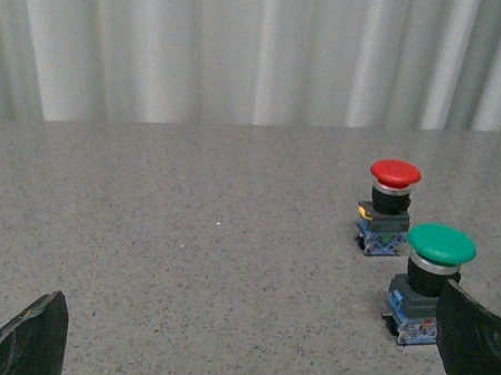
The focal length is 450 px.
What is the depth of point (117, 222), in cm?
42.4
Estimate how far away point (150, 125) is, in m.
0.671
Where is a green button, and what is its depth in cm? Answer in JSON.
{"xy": [441, 243], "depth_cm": 26.5}
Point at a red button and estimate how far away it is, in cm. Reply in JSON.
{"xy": [396, 174], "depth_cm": 34.6}
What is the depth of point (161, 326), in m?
0.305
